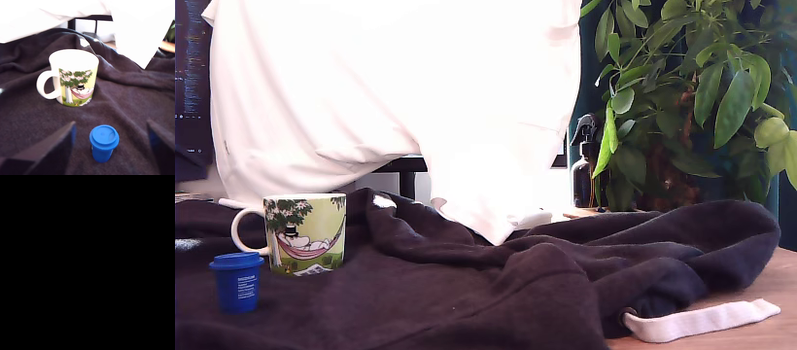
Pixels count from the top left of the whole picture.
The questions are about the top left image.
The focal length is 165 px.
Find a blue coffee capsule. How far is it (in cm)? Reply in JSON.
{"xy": [104, 142], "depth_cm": 18.9}
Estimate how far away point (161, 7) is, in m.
0.41
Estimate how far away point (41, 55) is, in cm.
38.0
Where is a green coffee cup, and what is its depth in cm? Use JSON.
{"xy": [74, 77], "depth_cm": 25.6}
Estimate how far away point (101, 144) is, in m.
0.19
